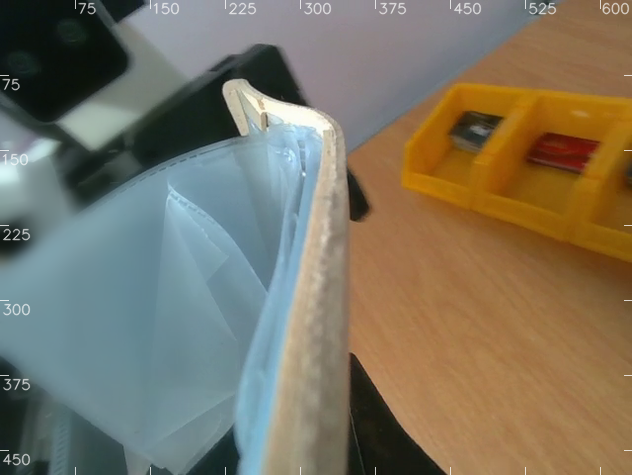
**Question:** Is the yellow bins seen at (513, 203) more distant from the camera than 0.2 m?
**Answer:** yes

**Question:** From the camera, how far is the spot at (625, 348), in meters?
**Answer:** 0.388 m

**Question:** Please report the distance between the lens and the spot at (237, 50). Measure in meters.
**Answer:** 0.622 m

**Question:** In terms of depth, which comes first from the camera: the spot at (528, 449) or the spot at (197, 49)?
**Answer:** the spot at (528, 449)

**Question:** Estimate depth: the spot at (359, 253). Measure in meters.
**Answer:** 0.607 m

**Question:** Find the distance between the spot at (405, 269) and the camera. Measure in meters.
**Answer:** 0.555 m

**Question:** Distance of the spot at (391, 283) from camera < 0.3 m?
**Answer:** no

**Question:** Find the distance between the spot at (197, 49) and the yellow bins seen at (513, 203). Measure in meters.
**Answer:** 0.509 m

